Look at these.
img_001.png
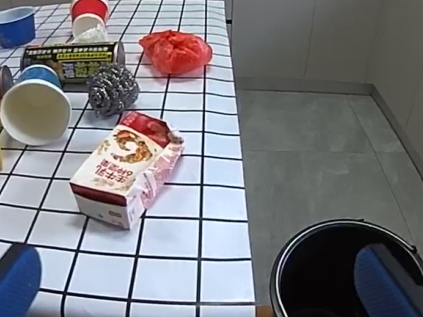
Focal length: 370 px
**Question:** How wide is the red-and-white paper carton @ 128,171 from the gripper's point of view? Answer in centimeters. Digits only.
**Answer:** 6.5

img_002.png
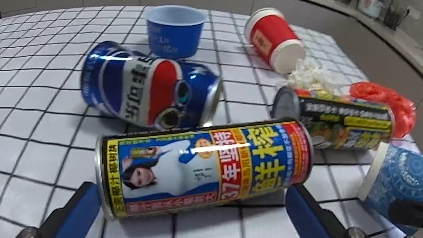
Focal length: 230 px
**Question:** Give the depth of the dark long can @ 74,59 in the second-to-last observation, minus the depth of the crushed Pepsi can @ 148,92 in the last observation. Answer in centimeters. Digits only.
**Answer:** 28.0

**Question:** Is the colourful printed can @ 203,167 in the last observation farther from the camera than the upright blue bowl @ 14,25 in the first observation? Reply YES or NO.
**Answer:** NO

